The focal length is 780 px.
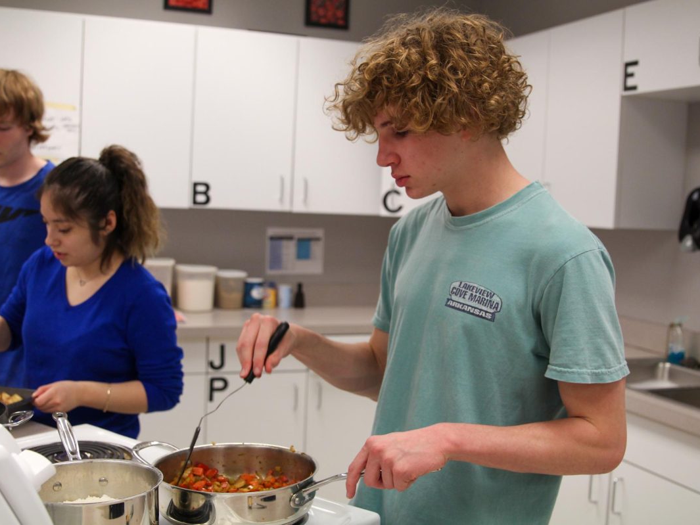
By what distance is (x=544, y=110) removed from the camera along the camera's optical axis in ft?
10.4

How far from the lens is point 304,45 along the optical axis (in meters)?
3.52

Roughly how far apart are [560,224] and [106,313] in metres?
1.04

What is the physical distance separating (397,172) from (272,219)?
265 centimetres

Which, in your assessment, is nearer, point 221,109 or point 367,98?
point 367,98

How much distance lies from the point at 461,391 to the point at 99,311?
90 centimetres

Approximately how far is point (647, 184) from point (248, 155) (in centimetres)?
166

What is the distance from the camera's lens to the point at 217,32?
336 centimetres

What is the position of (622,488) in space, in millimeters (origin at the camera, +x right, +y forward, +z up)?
(907, 2610, -752)

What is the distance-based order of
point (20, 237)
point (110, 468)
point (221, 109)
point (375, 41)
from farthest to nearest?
1. point (221, 109)
2. point (20, 237)
3. point (375, 41)
4. point (110, 468)

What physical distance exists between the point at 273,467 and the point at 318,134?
2.48 metres

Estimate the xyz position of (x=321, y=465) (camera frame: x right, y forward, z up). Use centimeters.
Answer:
(-13, 342, -89)

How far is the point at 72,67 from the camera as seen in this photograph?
10.4 feet

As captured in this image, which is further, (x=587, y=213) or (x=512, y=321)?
(x=587, y=213)

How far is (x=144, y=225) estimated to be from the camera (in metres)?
1.86

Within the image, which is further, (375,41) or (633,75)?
(633,75)

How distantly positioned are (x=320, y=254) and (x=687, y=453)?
84.2 inches

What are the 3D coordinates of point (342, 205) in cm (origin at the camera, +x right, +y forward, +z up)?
(-4, 366, 27)

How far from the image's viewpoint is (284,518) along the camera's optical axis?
111 cm

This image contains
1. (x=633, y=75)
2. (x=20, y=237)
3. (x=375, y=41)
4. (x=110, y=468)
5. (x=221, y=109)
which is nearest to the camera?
(x=110, y=468)

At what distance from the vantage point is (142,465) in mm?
1099

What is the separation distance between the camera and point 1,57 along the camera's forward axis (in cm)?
308

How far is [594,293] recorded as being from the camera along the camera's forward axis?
45.1 inches
